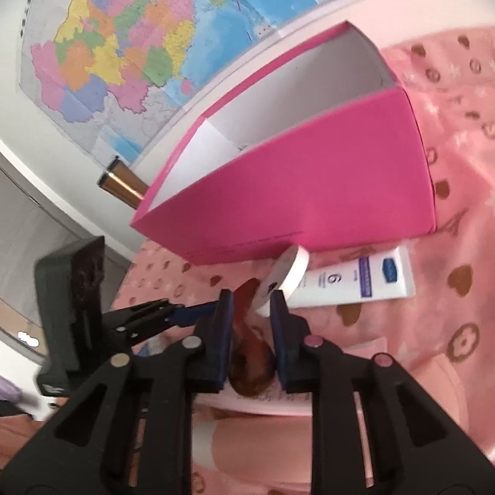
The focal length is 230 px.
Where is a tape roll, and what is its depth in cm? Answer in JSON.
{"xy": [296, 265], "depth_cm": 15.0}
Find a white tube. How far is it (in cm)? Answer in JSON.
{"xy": [382, 275], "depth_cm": 12.6}
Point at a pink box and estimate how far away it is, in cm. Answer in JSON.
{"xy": [310, 153], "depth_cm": 10.4}
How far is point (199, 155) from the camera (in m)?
0.353
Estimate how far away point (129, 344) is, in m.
0.159
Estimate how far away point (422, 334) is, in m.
0.096
